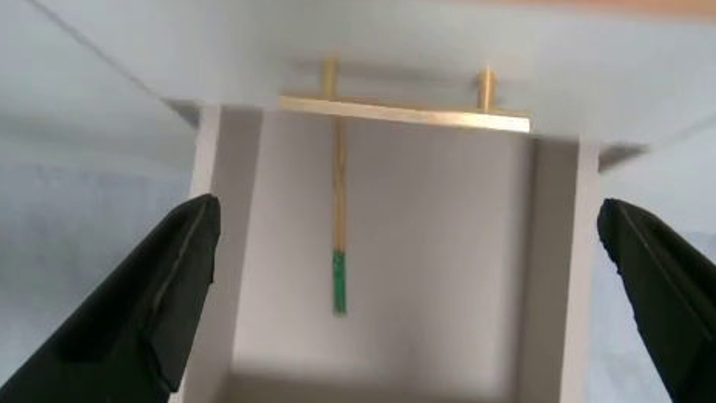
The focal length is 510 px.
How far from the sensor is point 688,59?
0.242m

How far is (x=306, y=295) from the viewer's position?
57.9 cm

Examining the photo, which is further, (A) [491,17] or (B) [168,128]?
(B) [168,128]

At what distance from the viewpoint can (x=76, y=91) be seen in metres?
0.398

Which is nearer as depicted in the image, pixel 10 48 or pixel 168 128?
pixel 10 48

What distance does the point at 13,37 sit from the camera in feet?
1.001

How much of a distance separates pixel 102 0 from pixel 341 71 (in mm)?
126

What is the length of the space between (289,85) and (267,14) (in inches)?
3.79

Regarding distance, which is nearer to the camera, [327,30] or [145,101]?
[327,30]

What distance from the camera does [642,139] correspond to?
381 mm

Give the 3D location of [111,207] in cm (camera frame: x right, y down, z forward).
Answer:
(-46.7, 1.2, 97.3)

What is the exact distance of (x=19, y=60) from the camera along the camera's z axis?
1.126 ft

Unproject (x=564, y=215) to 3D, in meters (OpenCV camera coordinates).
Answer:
(0.186, 0.013, 0.449)

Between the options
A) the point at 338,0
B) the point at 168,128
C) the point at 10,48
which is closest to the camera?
the point at 338,0

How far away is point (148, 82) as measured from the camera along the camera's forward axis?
0.358 meters

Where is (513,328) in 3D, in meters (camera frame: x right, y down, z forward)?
(0.172, 0.140, 0.546)

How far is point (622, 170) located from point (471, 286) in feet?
0.663

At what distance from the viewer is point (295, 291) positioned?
580mm

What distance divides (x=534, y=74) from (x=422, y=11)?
0.092 m

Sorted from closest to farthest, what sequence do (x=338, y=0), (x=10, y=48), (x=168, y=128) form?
(x=338, y=0)
(x=10, y=48)
(x=168, y=128)

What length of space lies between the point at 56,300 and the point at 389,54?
943 millimetres

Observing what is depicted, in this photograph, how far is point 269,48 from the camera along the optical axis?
0.279 meters

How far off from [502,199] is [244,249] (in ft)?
0.993
